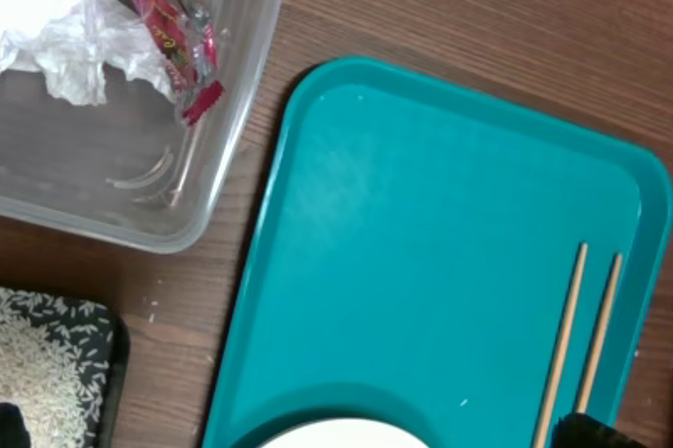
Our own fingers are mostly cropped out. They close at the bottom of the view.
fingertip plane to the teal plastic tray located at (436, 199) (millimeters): 279
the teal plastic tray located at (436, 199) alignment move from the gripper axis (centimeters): 10.0 to the right, then 6.7 down
